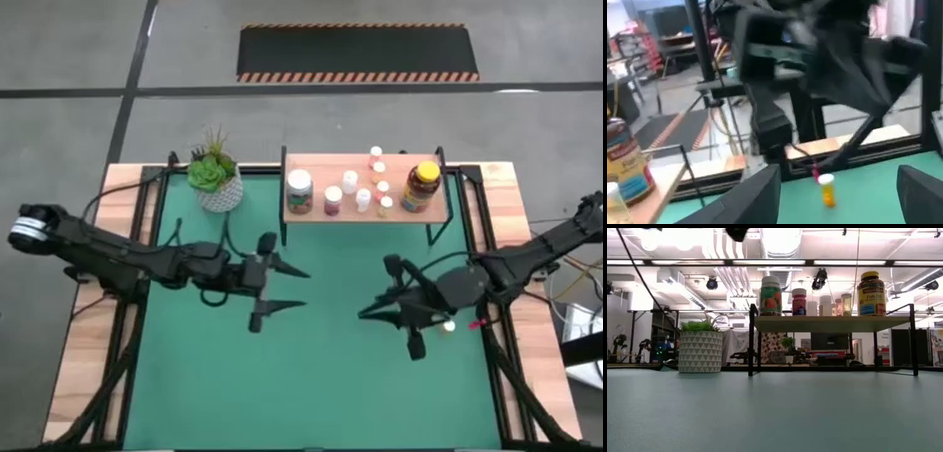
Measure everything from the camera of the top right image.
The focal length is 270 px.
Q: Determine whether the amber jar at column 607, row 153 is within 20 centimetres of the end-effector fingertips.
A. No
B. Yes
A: A.
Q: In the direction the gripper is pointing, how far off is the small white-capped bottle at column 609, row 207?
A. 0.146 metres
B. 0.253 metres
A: A.
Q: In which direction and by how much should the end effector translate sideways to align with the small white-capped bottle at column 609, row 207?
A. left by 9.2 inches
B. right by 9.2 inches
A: A.
